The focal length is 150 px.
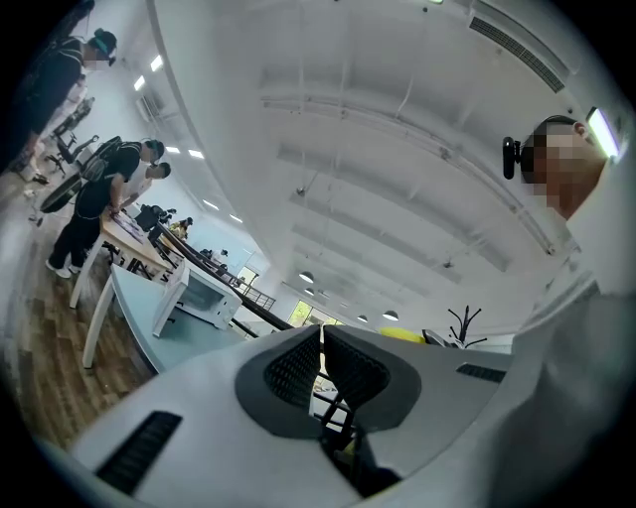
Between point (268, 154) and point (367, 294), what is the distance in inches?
242.04

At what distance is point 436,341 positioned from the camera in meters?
0.25

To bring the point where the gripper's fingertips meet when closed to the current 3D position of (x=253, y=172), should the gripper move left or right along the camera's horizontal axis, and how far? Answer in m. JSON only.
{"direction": "left", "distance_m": 1.325}

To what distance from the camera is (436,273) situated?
369.1 centimetres

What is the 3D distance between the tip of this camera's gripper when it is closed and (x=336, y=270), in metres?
5.95

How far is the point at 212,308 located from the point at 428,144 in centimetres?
281.4

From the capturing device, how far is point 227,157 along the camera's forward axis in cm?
196.5

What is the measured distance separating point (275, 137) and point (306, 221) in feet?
8.38

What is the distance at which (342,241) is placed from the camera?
4655 millimetres

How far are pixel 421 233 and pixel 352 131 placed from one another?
8.487 feet

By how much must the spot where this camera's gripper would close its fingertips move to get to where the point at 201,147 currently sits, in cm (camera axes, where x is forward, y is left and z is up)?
(145.6, 172.1, 160.4)

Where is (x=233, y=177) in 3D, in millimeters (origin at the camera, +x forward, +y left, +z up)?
(2318, 1554, 1387)

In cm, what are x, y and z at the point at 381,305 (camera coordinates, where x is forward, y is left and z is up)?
(649.5, -287.1, -239.9)

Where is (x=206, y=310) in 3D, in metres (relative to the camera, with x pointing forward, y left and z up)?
(0.836, 0.761, -0.381)

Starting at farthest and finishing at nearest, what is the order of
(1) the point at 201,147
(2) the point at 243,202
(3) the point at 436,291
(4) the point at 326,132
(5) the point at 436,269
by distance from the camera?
(3) the point at 436,291
(5) the point at 436,269
(2) the point at 243,202
(4) the point at 326,132
(1) the point at 201,147

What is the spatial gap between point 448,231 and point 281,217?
437.7 centimetres

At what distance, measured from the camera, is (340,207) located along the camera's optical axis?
12.108 feet

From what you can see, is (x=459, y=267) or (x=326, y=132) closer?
(x=326, y=132)

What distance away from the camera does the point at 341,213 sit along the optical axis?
12.704 feet

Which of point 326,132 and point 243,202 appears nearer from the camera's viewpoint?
point 326,132

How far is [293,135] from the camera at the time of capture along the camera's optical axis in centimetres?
234.5

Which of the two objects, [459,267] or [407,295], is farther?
[407,295]

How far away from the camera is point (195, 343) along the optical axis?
50.6cm

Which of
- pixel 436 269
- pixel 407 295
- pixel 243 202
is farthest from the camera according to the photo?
pixel 407 295

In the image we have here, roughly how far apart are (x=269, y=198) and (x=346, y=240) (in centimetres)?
250.4

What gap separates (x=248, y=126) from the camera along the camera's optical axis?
6.269 ft

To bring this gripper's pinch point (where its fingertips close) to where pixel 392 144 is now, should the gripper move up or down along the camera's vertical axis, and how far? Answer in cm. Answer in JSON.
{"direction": "up", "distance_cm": 166.2}
